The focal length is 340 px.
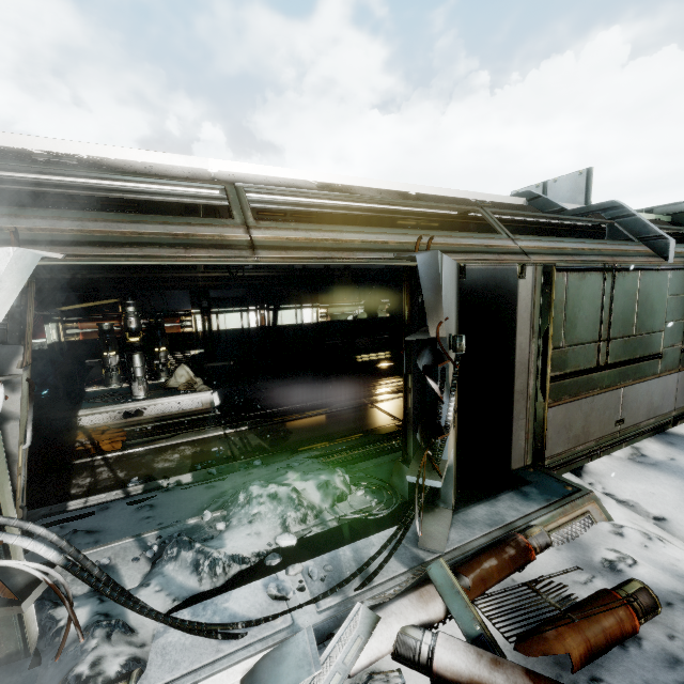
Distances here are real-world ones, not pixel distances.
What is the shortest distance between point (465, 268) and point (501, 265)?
1.89ft

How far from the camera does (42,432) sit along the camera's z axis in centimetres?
727

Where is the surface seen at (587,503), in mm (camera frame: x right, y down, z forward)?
(2827, 1866, 3941)

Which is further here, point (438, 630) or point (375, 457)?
point (375, 457)

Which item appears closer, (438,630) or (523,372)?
(438,630)

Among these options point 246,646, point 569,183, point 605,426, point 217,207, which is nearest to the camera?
point 246,646

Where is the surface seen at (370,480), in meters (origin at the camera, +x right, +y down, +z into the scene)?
(0.37, 1.81, 4.47)

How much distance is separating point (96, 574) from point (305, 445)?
4.47 metres

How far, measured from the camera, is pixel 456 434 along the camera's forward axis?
3.91m

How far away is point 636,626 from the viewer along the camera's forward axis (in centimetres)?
252

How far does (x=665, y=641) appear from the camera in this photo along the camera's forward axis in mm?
2467

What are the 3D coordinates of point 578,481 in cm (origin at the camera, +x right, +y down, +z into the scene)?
(326, 192, 471)

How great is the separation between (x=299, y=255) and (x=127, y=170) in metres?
2.98

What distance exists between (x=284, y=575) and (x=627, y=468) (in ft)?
16.6

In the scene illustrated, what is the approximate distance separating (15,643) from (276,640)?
1.78 meters

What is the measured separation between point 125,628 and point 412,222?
358 inches

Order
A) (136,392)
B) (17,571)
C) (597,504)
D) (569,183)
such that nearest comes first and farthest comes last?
(17,571)
(597,504)
(136,392)
(569,183)

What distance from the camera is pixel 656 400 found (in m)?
5.80

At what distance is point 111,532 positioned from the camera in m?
4.18

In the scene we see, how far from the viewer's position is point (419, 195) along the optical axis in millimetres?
6582

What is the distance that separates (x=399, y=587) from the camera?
285cm

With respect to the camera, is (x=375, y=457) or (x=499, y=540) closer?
(x=499, y=540)

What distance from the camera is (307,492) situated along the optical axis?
403 cm
